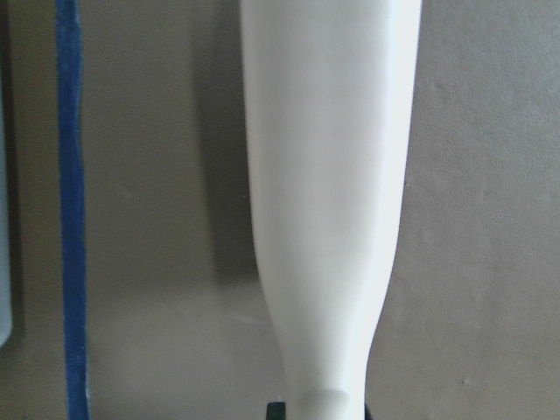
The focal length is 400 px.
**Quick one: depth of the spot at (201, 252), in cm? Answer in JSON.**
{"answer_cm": 16.8}

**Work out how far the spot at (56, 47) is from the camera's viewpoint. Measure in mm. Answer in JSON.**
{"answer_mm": 153}

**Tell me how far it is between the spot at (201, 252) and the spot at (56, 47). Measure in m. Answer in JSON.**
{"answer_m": 0.096}

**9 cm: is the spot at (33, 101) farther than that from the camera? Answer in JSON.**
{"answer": true}

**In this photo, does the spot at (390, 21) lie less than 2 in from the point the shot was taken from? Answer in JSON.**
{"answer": false}

